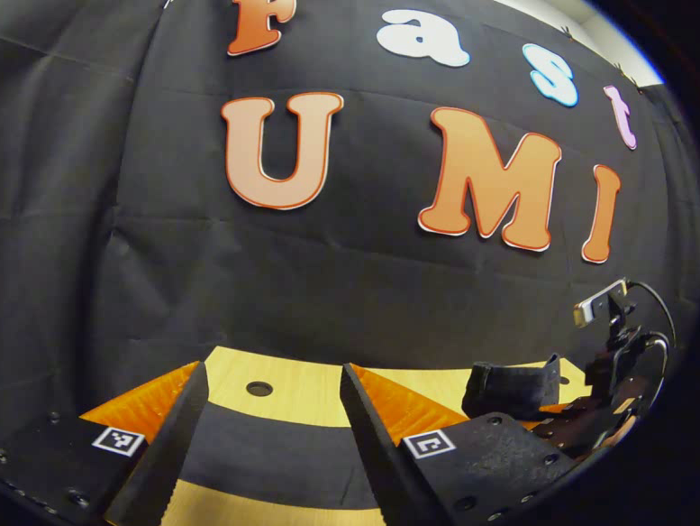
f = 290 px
From the camera, how far is the table at (299, 387)?
The camera is separated from the table at (299, 387) by 23.5 inches.
I want to know how far the jeans at (264, 456) is from the camera.
The distance from the camera to the jeans at (264, 456) is 14.6 inches.
how far away is the table at (299, 387) from the jeans at (264, 456)
The direct distance between the jeans at (264, 456) and the table at (299, 387) works out to 9.1 inches.
Is it more than 13 inches from the camera to the spot at (350, 281)? (Y/N)
Y.
How much more distant from the viewpoint is the spot at (232, 284) than the spot at (66, 253)?
Seen from the camera, the spot at (232, 284) lies further off than the spot at (66, 253) by about 11.1 inches.
Give an estimate of the distance between the spot at (169, 130) and the spot at (490, 272).
The segment joining the spot at (169, 130) and the spot at (490, 272) has a length of 35.7 inches.
How far from the camera would you say the spot at (169, 130) is?
From the look of it, the spot at (169, 130) is 21.2 inches from the camera.
